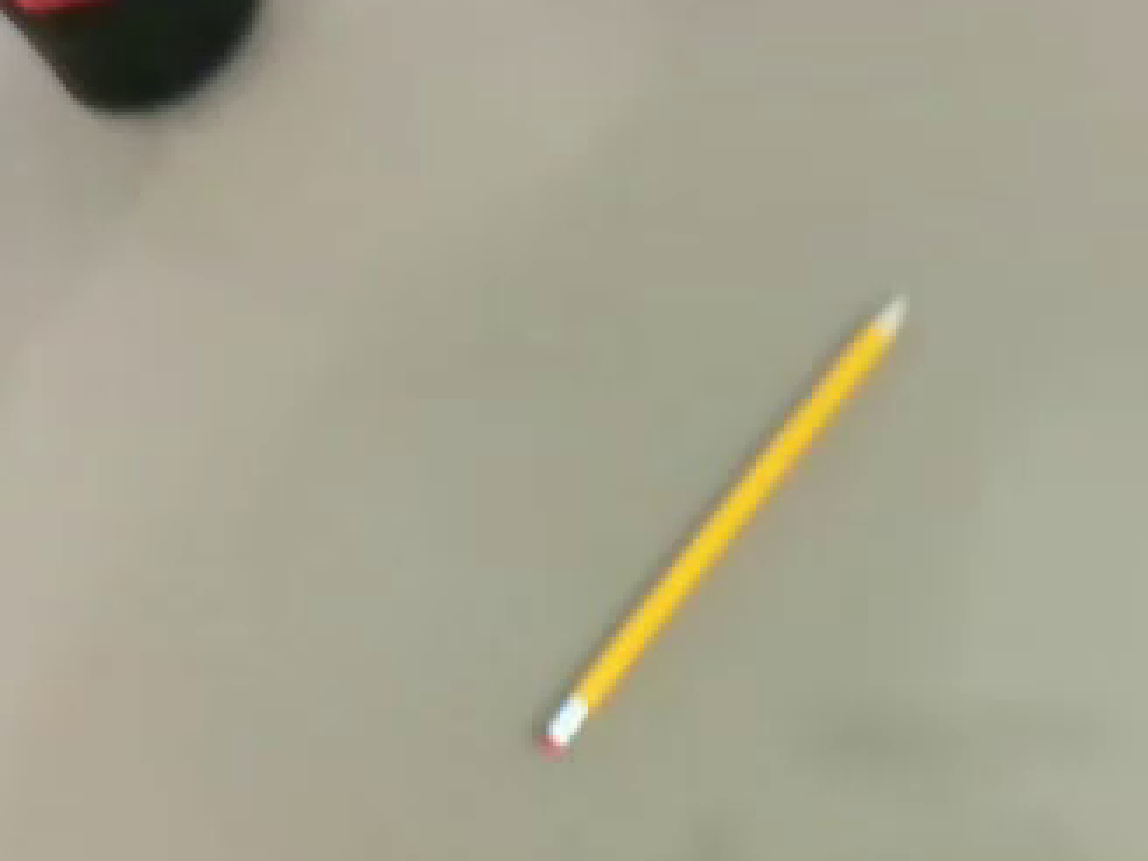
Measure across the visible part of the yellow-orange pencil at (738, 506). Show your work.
Physical span ≈ 15.5 cm
Edge pixels: (545, 744), (905, 301)
Span in pixels = √((905 − 545)² + (744 − 301)²) = 571 px
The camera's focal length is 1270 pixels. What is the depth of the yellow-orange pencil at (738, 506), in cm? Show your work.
Distance = focal length × physical span / span in pixels = 1270 × 15.5 / 571 = 34.5 cm
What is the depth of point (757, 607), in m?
0.35
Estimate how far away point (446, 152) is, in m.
0.31
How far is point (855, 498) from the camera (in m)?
0.35
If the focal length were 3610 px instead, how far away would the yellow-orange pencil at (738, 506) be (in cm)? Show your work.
Distance = focal length × physical span / span in pixels = 3610 × 15.5 / 571 = 98.0 cm
